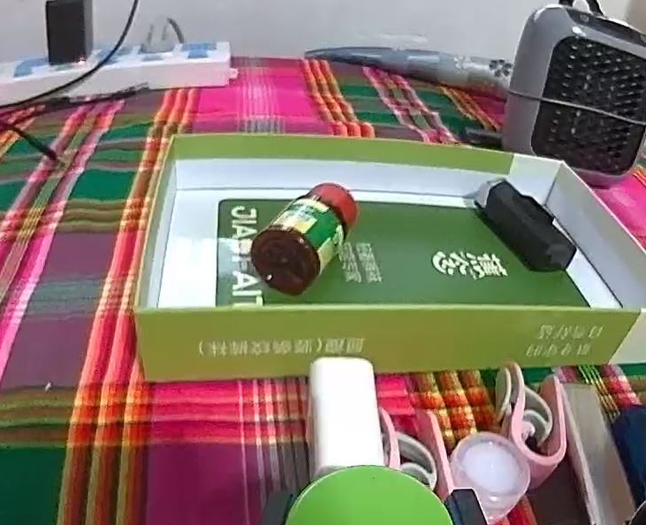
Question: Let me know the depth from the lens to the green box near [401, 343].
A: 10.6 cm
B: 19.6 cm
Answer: B

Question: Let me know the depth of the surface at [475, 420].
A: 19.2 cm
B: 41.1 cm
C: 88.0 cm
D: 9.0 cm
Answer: A

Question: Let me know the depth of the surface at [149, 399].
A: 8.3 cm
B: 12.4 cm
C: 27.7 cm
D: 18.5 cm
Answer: D

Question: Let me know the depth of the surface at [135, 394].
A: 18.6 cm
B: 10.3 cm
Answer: A

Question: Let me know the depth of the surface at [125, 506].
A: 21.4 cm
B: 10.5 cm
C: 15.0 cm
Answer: C

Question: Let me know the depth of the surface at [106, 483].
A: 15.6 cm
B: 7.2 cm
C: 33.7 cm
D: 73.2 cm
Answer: A

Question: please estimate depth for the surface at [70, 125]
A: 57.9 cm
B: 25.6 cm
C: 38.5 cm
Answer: C

